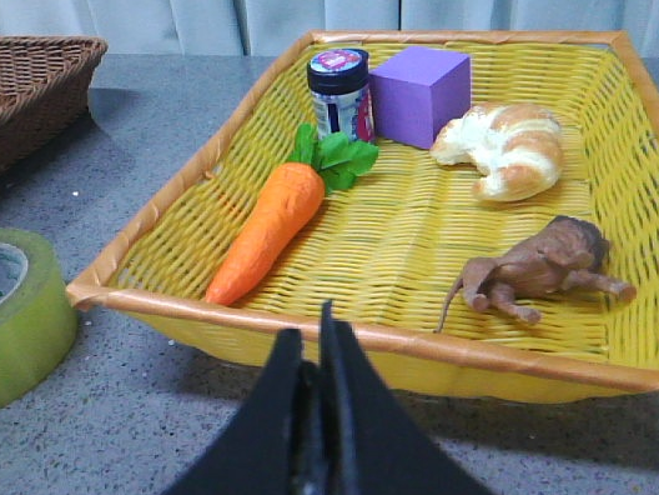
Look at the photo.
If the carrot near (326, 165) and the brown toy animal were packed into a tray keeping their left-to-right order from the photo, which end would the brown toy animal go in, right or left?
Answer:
Right.
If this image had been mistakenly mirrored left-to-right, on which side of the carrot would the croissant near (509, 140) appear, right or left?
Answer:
Left.
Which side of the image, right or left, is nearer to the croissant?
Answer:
Right.
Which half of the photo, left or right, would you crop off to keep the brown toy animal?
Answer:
Left.
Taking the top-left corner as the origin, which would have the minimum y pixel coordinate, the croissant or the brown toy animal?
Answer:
The croissant.
